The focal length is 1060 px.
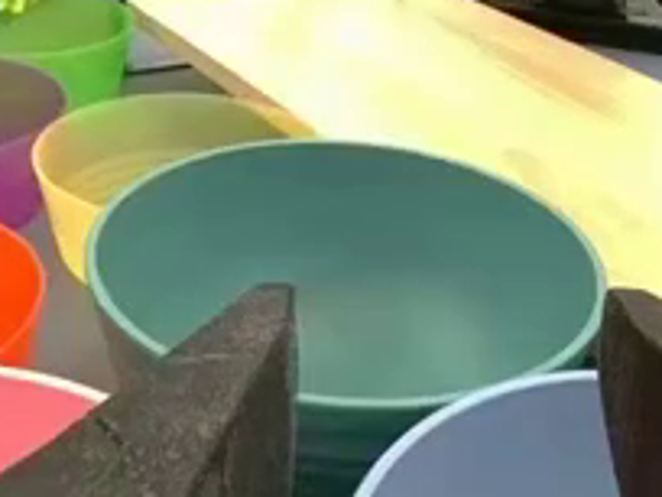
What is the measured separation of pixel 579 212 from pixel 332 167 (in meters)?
0.10

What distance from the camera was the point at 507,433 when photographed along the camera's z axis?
253 mm

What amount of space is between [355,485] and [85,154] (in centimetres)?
21.9

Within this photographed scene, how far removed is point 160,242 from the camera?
329 mm

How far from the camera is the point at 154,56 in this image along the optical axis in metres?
0.62

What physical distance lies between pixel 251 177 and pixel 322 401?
0.409 ft

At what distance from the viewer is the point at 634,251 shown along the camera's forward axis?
36.3cm

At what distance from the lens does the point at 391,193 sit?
360 mm

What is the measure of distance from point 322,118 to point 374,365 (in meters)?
0.14

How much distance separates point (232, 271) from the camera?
353mm

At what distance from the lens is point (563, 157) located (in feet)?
1.42

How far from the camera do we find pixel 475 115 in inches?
18.26

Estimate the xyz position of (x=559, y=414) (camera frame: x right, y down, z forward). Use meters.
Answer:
(0.056, 0.040, 0.260)

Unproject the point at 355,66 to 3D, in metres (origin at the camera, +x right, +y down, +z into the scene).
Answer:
(0.012, -0.089, 0.507)

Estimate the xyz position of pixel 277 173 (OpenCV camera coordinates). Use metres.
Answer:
(-0.018, -0.026, 0.354)

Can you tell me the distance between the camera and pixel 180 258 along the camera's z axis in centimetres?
33.6
